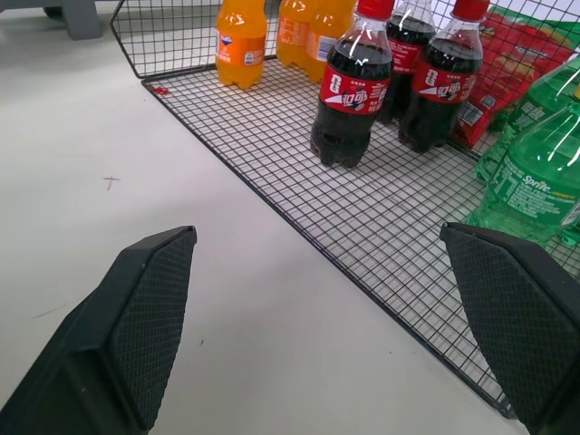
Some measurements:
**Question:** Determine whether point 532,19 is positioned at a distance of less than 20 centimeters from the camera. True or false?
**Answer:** False

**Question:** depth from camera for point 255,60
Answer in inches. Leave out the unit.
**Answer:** 17.2

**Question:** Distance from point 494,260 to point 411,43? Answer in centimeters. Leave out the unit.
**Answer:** 36.7

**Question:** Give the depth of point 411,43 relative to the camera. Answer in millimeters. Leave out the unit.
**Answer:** 377

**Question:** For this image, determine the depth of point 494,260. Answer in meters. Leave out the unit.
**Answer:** 0.077

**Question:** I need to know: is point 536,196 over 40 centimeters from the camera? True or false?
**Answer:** False

